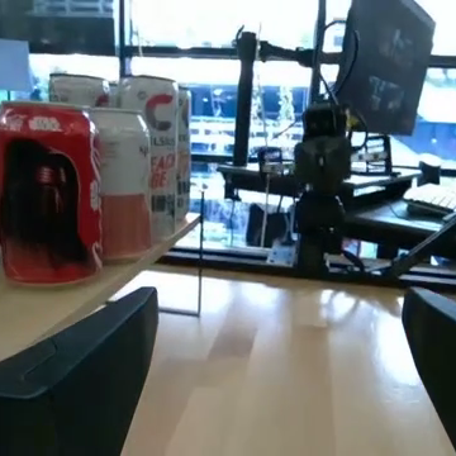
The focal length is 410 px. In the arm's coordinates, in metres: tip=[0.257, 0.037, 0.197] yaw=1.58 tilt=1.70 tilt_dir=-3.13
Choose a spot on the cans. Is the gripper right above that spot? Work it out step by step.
Cans: at (47, 190)
Where the gripper would land: below the image
Error right in the image ≈ -0.131 m
Error up in the image ≈ 0.150 m
Image right, in the arm's axes = (cos(yaw), sin(yaw)) = (cos(1.58), sin(1.58)) = (-0.009, 1.000)
Image up, in the arm's axes = (-sin(yaw), cos(yaw)) = (-1.000, -0.009)
Move = error right × image right + error up × image up = -0.131 × (-0.009, 1.000) + 0.150 × (-1.000, -0.009) = (-0.149, -0.132) m
Goal = tip + move = (0.257, 0.037) + (-0.149, -0.132) = (0.108, -0.095) m
Length of the move = √((-0.149)² + (-0.132)²) = 0.199 m
Lined up (within 0.02 m)? 0.199 ≥ 0.02, so no
